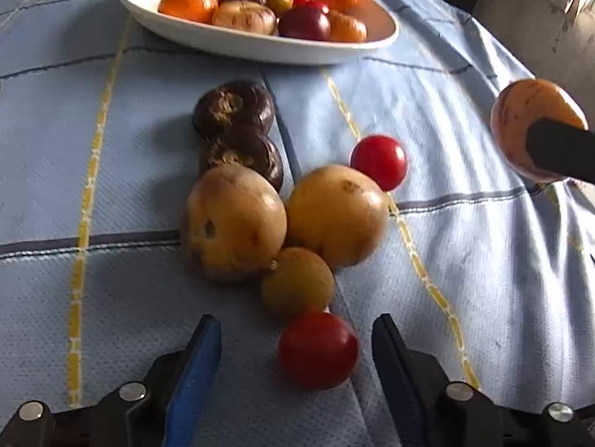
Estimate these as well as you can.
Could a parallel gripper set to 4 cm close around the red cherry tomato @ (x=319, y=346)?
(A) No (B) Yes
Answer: (B) Yes
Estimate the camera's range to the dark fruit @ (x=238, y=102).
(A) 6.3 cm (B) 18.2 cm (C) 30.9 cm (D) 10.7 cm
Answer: (B) 18.2 cm
